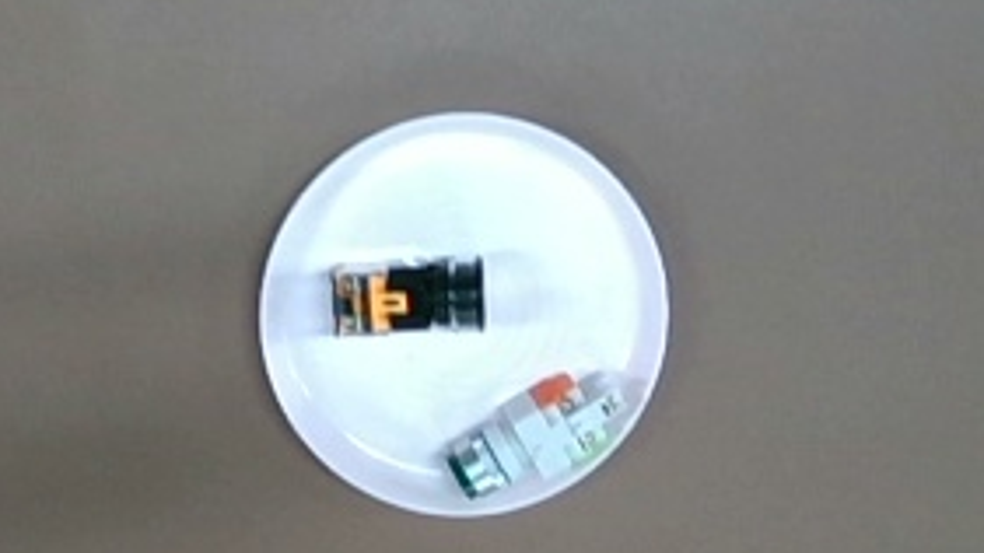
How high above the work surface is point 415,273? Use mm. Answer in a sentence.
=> Its height is 33mm.
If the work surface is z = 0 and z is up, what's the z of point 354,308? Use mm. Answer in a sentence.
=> Its height is 27mm.
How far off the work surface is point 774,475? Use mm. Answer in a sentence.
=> It's 0mm up.
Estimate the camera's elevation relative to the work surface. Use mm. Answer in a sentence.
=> It's 619mm up.
